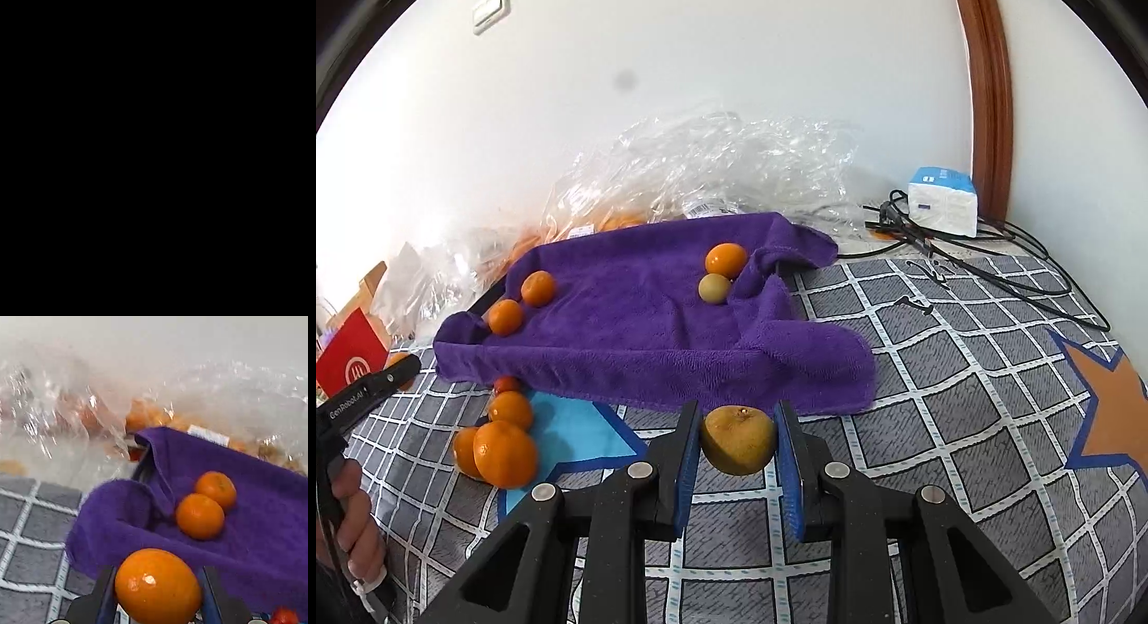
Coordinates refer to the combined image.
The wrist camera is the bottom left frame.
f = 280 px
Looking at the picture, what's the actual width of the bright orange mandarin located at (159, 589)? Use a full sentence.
The bright orange mandarin located at (159, 589) is roughly 3.5 cm across.
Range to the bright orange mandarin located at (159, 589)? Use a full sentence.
The bright orange mandarin located at (159, 589) sits 9.8 cm from the camera.
